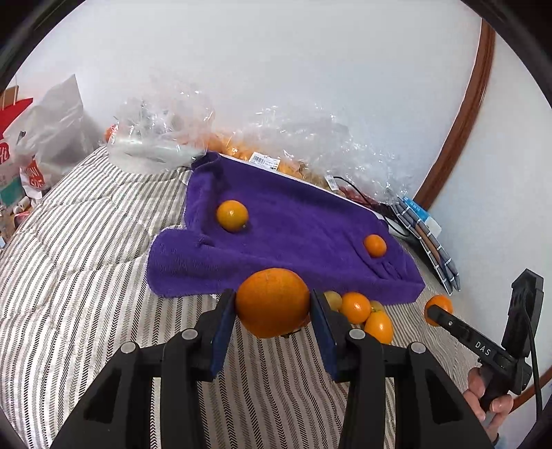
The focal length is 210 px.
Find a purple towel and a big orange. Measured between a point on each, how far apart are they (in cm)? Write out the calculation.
Purple towel: pixel (303, 229), depth ≈ 29.8 cm
Big orange: pixel (273, 299), depth ≈ 10.3 cm
Difference in the image plane ≈ 6.2 cm
Depth difference = 29.8 − 10.3 = 19.5 cm
Total distance = √(difference in the image plane² + depth difference²) = √(6.2² + 19.5²) = 20.5 cm
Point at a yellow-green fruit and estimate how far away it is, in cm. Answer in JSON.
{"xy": [334, 298], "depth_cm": 19.3}
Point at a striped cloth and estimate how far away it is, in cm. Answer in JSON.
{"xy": [254, 404], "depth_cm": 10.9}
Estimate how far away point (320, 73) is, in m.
0.377
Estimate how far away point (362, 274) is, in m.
0.276
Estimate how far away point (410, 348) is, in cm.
6.3
